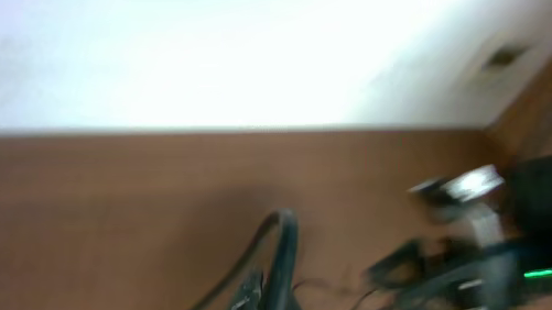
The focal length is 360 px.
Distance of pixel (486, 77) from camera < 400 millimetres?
No

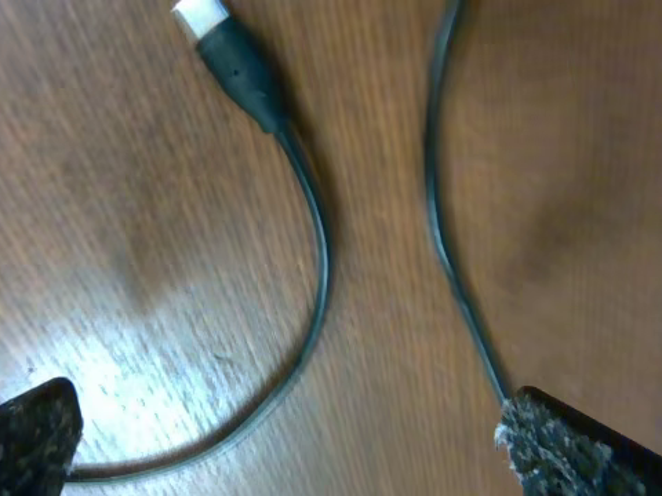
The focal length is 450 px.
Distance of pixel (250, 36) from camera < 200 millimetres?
Yes

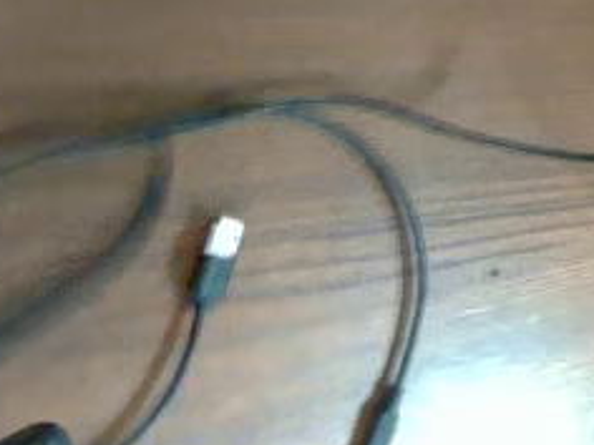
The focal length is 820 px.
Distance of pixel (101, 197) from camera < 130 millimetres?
No

